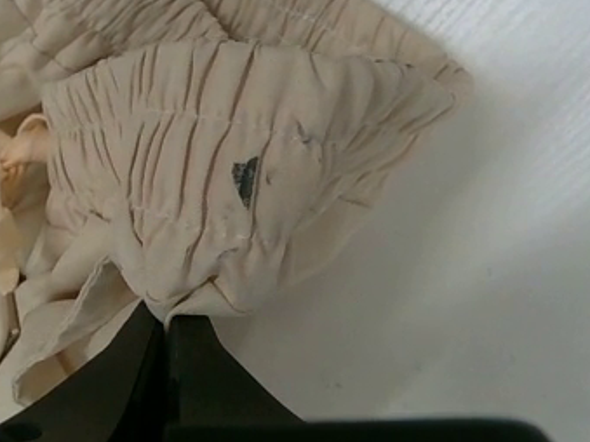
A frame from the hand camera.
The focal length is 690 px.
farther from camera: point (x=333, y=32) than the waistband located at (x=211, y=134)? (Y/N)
Y
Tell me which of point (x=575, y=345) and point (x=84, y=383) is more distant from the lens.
point (x=575, y=345)
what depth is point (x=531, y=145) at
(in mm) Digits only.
218
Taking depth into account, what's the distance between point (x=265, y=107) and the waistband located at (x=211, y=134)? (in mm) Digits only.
13
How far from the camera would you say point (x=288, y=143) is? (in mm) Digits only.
142
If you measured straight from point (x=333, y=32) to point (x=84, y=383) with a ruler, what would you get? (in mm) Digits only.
149
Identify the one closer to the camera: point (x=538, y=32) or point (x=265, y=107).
point (x=265, y=107)
